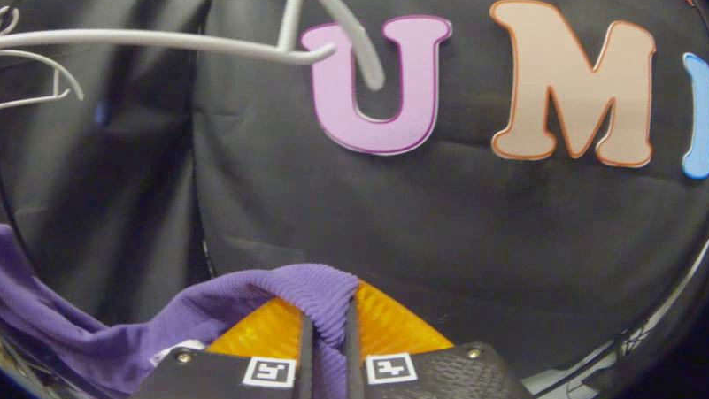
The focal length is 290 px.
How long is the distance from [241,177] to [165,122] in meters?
0.238

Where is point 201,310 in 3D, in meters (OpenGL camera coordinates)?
(-0.089, -0.080, -0.140)

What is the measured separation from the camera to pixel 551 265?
16.53 inches

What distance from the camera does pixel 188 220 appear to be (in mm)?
634

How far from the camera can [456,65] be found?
0.383 m

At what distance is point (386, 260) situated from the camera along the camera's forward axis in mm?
532

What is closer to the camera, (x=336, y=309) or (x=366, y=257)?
(x=336, y=309)

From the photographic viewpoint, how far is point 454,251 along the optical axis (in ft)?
1.577

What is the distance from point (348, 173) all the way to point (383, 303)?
0.412 metres

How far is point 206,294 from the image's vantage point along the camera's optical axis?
5.22 inches

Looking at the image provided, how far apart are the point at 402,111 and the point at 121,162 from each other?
0.579 metres

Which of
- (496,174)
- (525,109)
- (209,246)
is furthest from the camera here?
(209,246)

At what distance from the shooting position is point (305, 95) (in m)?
0.502

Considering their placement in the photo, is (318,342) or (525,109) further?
(525,109)

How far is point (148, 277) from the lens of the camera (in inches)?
22.18

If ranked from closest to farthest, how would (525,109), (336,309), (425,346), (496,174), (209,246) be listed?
(425,346) < (336,309) < (525,109) < (496,174) < (209,246)

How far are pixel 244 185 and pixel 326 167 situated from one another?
0.704 feet

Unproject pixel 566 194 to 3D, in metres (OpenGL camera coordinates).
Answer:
(0.365, -0.005, -0.385)

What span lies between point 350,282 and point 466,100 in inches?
15.54

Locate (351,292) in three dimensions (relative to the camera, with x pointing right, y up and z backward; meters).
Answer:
(0.000, -0.048, -0.121)

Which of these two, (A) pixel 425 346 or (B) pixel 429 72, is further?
(B) pixel 429 72

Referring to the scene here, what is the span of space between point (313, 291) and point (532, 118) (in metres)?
0.431

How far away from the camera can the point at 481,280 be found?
1.556 feet
